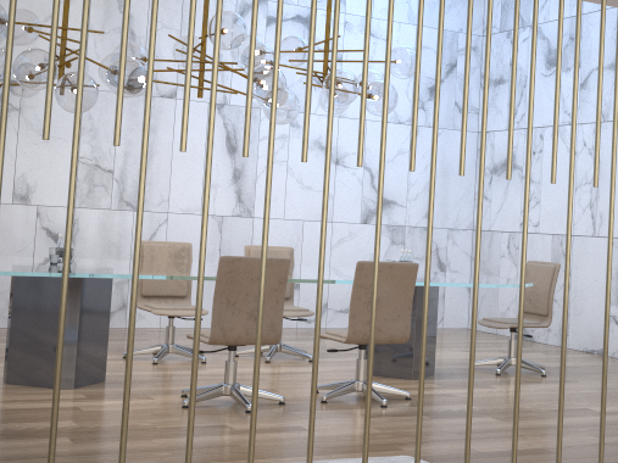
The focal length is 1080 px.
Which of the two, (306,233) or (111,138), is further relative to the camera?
(306,233)

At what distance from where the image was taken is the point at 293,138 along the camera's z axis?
41.2 feet

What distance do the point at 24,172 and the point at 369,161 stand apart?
400 cm

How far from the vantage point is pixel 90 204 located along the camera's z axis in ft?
38.1

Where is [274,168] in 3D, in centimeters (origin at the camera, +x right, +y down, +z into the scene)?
(-39, -72, 1249)

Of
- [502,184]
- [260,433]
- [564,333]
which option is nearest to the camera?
[564,333]

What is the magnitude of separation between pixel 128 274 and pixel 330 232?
586cm

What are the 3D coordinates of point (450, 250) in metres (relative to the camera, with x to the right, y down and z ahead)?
(1.78, 0.24, 13.55)

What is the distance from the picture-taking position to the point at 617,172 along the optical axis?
11.2 m

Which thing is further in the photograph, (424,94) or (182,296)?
(424,94)

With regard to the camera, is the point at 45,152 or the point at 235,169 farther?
the point at 235,169

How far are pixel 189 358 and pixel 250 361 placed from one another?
0.52 m

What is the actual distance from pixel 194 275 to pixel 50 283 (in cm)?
107

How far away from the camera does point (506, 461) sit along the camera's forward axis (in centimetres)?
592

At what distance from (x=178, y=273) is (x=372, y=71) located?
9.01 feet

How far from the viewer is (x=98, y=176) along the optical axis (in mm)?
11636

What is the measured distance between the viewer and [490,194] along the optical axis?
13.4m

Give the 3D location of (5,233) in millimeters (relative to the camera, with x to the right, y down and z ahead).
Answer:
(-3046, 5, 11259)

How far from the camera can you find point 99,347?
800 cm

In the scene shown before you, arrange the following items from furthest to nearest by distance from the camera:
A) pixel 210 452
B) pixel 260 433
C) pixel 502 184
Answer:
pixel 502 184
pixel 260 433
pixel 210 452

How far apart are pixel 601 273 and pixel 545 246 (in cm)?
102

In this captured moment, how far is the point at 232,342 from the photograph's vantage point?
7150 millimetres

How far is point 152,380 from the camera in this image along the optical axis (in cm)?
825
